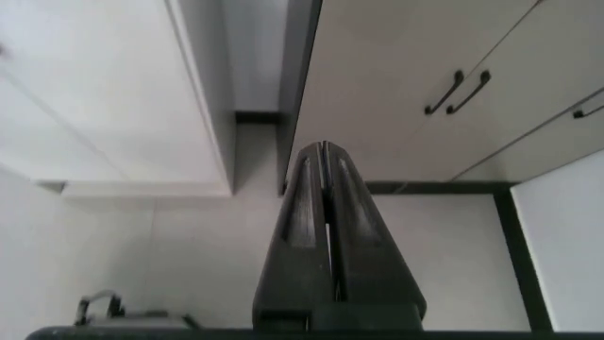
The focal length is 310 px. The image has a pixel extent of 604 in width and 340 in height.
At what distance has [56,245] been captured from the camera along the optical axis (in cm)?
100.2

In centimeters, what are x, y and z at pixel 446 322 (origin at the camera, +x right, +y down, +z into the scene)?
(58.1, 59.8, 119.1)

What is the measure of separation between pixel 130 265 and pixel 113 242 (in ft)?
0.324

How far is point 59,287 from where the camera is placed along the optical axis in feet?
3.217

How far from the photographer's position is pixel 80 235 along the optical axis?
3.354 feet

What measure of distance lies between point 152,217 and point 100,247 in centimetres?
18.5

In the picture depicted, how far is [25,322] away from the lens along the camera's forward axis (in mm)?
947

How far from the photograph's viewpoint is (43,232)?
1.001 metres

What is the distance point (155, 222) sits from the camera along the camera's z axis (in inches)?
42.40

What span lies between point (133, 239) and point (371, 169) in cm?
82.8

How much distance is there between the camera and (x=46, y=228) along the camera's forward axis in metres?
1.005

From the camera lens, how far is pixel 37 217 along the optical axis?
1.007 m

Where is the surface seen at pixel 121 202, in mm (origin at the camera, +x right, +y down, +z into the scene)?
(-611, 114, 1061)

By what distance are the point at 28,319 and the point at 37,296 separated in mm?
69
